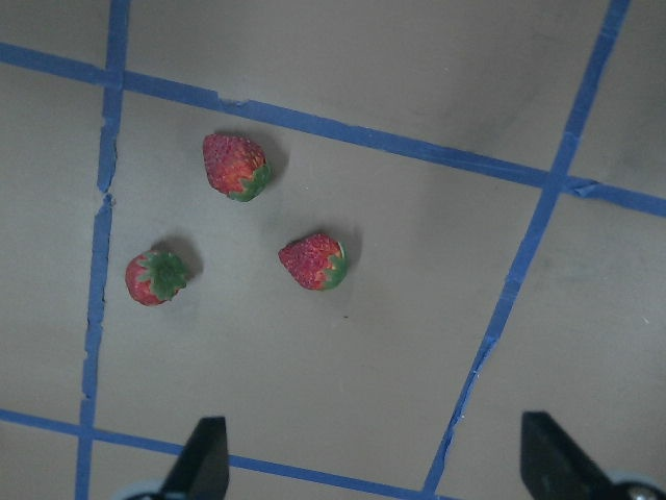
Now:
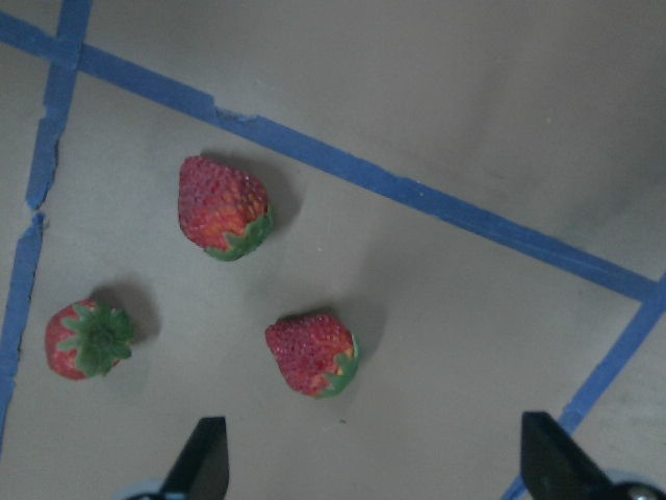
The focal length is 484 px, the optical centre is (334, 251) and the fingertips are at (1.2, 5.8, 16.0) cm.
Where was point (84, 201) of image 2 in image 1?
[138, 180]
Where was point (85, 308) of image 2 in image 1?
[151, 253]
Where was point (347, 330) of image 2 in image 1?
[335, 241]
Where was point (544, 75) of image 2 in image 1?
[437, 39]
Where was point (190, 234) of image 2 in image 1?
[217, 185]
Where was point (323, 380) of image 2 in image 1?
[323, 275]
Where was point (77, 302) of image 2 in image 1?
[143, 252]
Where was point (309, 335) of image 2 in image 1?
[308, 246]
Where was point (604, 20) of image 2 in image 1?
out of view
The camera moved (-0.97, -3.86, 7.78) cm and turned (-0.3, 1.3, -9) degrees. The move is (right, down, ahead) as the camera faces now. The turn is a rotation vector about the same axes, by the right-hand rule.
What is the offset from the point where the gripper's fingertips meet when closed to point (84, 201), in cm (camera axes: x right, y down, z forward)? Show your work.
Match in image 1: (138, 180)
Lens distortion: small
Without the rotation = (138, 180) rotated by (0.3, -1.3, 9) degrees = (139, 146)
Disparity in x = 139 - 84 = 55 px
Pixels from centre = 139 - 334 = -195 px
Depth = (focal length * move right - pixels from centre * move ahead) / disparity = (484 * (-0.97) - (-195) * 7.78) / 55 = (-469.48 - (-1517.1)) / 55 = 1047.62 / 55 = 19.0 cm
Right of the camera = (x - centre x) * depth / focal length = (84 - 334) * 19.0 / 484 = -9.8 cm
Down from the camera = (y - centre y) * depth / focal length = (201 - 251) * 19.0 / 484 = -2.0 cm
Offset = (right, down, depth) - fingertips = (-9.8, -2.0, 19.0) - (1.2, 5.8, 16.0) = (-11.0, -7.8, 3.0) cm
Between the fingers? no
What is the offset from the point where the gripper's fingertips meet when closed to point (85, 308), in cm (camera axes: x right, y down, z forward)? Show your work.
Match in image 1: (151, 253)
Lens distortion: small
Without the rotation = (151, 253) rotated by (0.3, -1.3, 9) degrees = (141, 221)
Disparity in y = 221 - 308 = -87 px
Pixels from centre = 221 - 251 = -30 px
Depth = (focal length * move down - pixels from centre * move ahead) / disparity = (484 * (-3.86) - (-30) * 7.78) / (-87) = (-1868.24 - (-233.4)) / (-87) = -1634.84 / (-87) = 18.8 cm
Right of the camera = (x - centre x) * depth / focal length = (85 - 334) * 18.8 / 484 = -9.7 cm
Down from the camera = (y - centre y) * depth / focal length = (308 - 251) * 18.8 / 484 = 2.2 cm
Offset = (right, down, depth) - fingertips = (-9.7, 2.2, 18.8) - (1.2, 5.8, 16.0) = (-10.9, -3.6, 2.8) cm
Between the fingers? no
